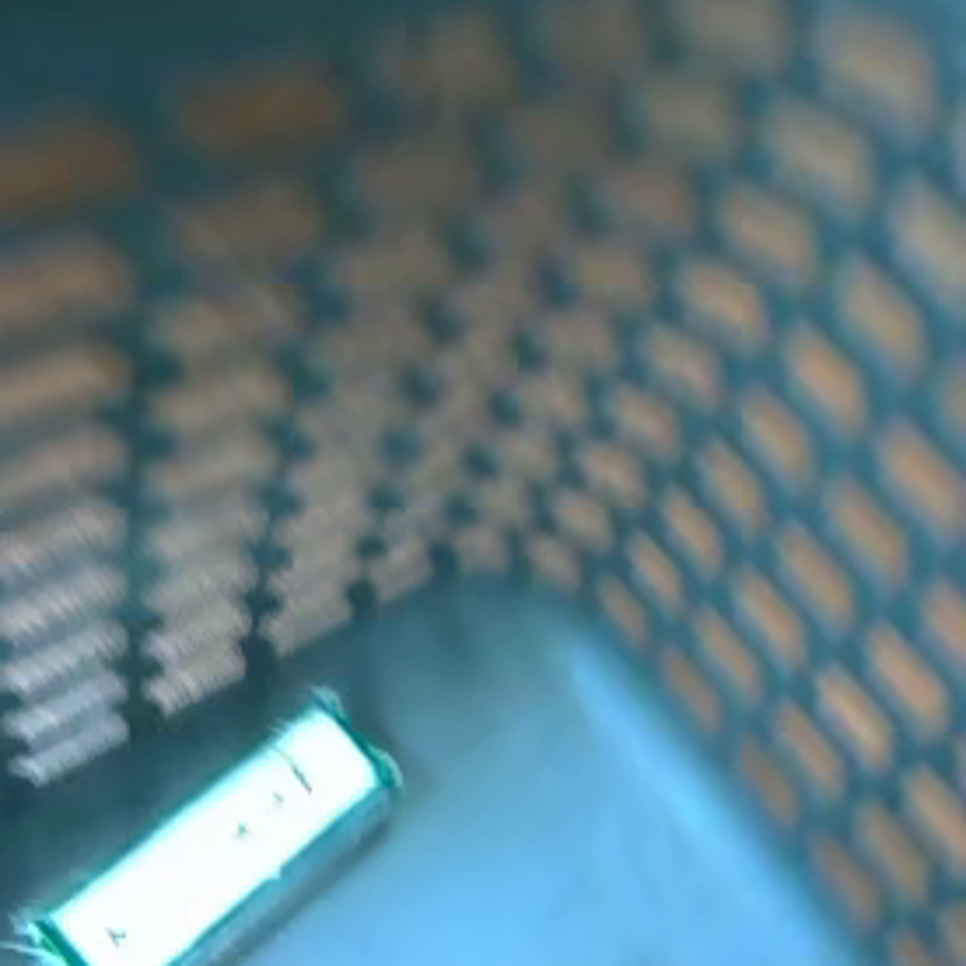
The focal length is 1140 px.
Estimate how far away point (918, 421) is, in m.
0.257
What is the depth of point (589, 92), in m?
0.212
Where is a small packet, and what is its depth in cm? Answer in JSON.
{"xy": [208, 855], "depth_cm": 28.1}
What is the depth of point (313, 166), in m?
0.177
